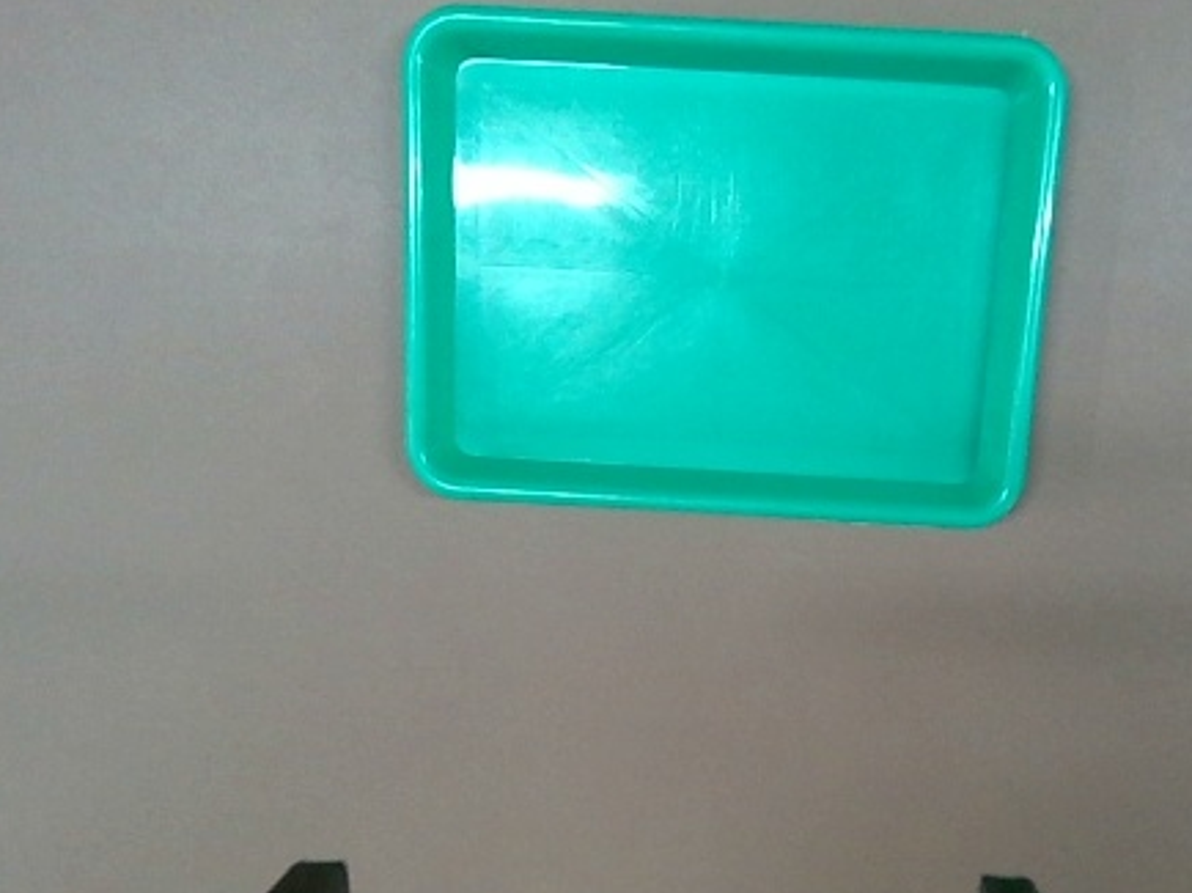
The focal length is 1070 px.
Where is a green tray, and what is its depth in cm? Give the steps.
Pixel: (726, 262)
Opposite edges: (408, 250), (1041, 284)
Apparent span = √((1041 - 408)² + (284 - 250)²) = 634 px
Physical span ≈ 33.3 cm
Distance from the camera = focal length · physical span / apparent span = 1070 · 33.3 / 634 = 56.2 cm
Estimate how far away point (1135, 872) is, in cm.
65.8
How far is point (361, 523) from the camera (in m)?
0.612
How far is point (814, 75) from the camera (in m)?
0.554
